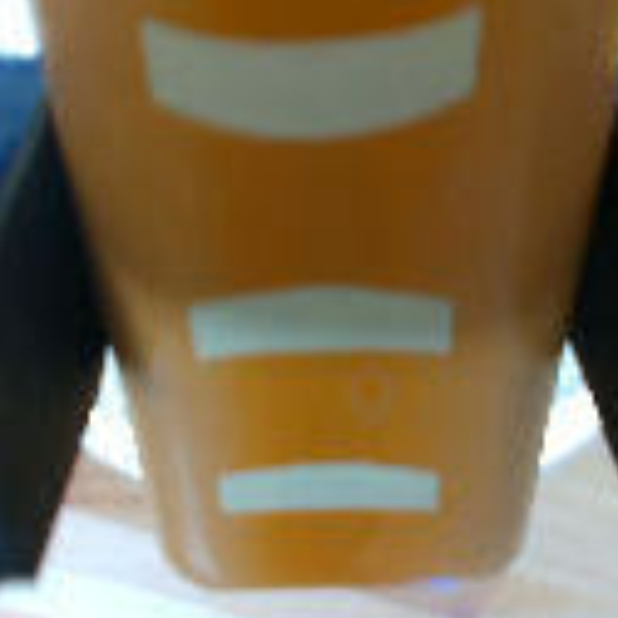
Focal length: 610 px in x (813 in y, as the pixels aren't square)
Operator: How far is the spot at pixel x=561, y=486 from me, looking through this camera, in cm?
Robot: approximately 22.1 centimetres
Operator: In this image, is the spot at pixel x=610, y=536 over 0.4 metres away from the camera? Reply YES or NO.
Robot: NO
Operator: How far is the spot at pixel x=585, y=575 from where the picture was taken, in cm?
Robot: approximately 24.5 centimetres
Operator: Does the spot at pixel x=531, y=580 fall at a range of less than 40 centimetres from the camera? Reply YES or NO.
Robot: YES
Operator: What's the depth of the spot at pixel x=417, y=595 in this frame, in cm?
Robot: approximately 26.4 centimetres
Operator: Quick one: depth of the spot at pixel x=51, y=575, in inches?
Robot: approximately 12.5 inches
